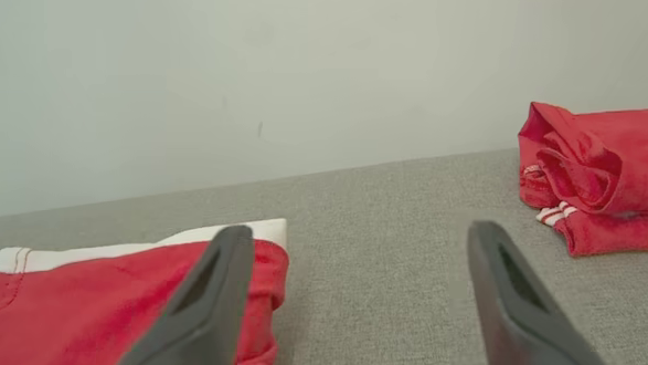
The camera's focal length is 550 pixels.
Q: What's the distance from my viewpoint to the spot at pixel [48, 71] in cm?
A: Approximately 62.3 centimeters.
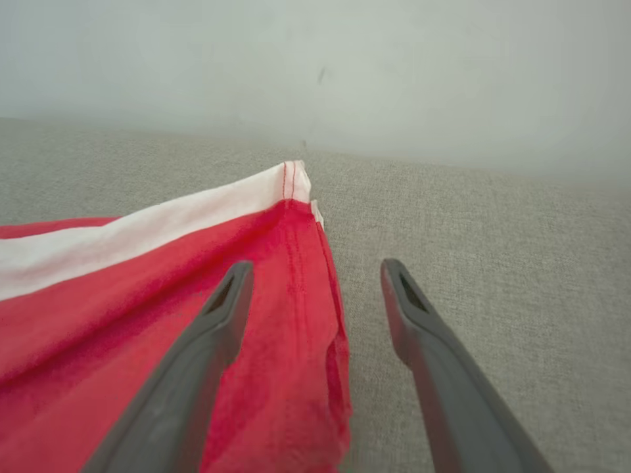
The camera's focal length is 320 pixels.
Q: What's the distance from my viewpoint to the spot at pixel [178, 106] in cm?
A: Approximately 38.6 centimeters.
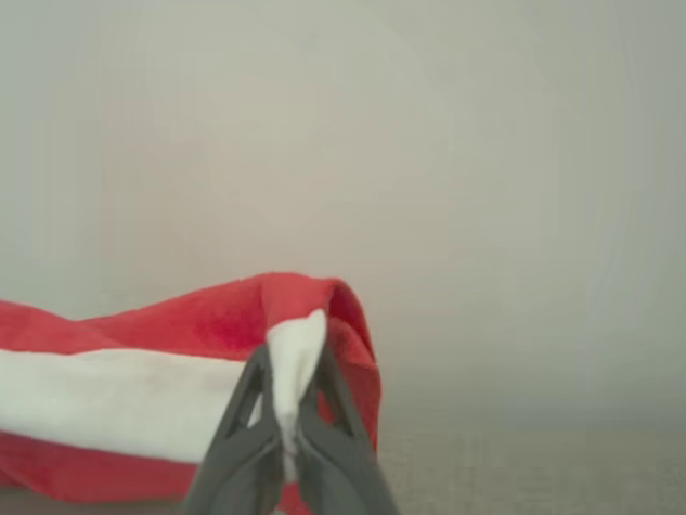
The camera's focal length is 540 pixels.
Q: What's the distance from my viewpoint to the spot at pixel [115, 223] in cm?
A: Approximately 40.0 centimeters.
